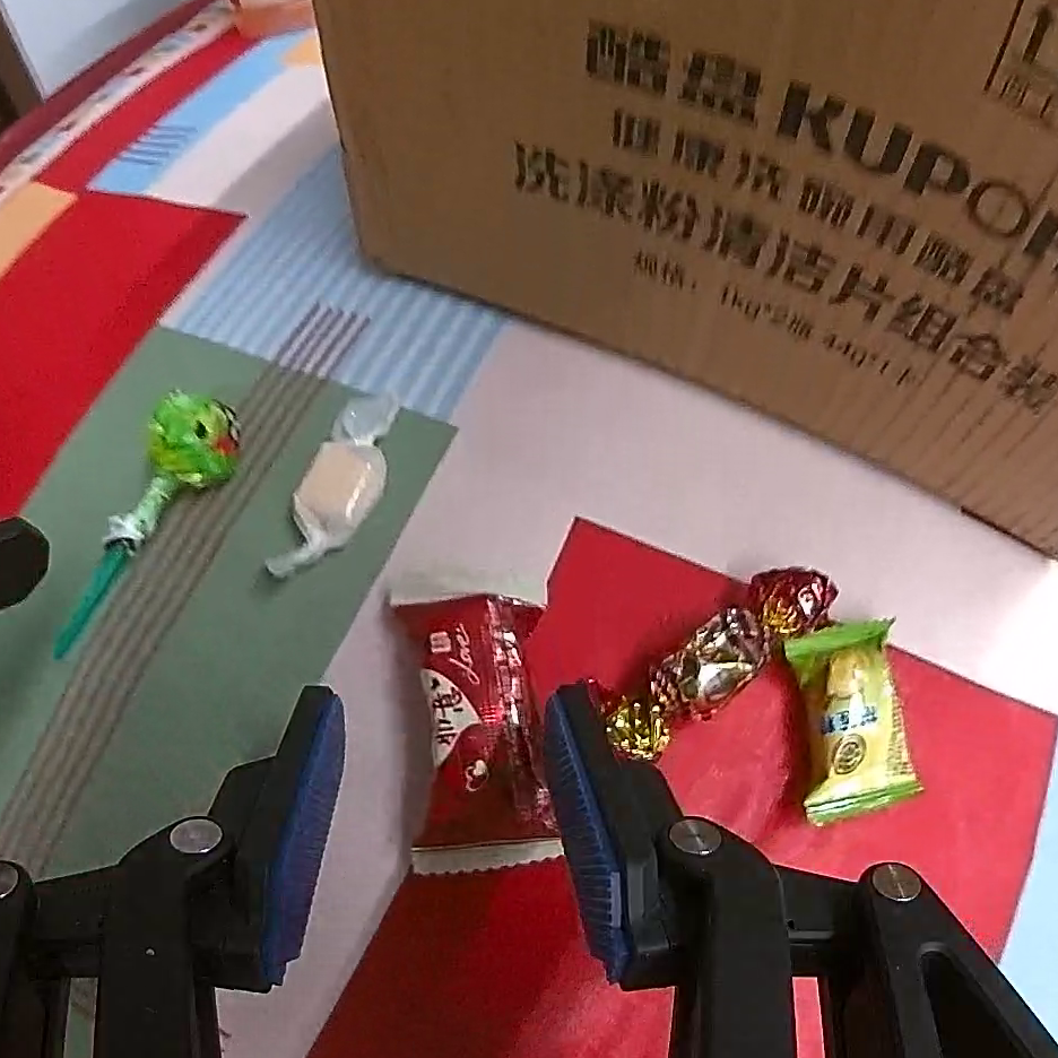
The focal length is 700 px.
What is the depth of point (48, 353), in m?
0.208
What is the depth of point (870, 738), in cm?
12.3
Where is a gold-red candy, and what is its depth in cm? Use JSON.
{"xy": [717, 661], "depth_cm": 12.9}
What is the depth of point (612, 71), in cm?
10.9
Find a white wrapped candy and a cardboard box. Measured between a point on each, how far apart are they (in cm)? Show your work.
White wrapped candy: pixel (338, 486), depth: about 16.4 cm
Cardboard box: pixel (773, 113), depth: about 9.8 cm
Gap in the image plane: about 10.5 cm
Depth gap = 16.4 - 9.8 = 6.6 cm
Straight-line distance = sqrt(gap in the image plane^2 + depth gap^2) = sqrt(10.5^2 + 6.6^2) = 12.4 cm
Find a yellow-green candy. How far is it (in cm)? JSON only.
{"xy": [852, 718], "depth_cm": 12.5}
